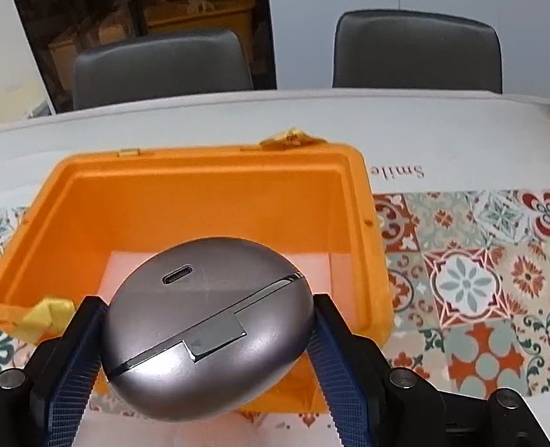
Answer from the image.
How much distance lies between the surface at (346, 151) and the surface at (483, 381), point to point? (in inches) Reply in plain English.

Straight-line distance, the surface at (346, 151) to the surface at (483, 381): 10 inches.

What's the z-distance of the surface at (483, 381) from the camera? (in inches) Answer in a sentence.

The z-distance from the camera to the surface at (483, 381) is 13 inches.

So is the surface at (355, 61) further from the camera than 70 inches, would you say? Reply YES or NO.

NO

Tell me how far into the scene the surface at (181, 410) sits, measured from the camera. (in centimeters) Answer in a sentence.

From where the picture was taken, the surface at (181, 410) is about 9 centimeters away.

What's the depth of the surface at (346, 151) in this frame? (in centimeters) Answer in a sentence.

In camera coordinates, the surface at (346, 151) has a depth of 33 centimeters.

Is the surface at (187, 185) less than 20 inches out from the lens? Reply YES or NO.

YES

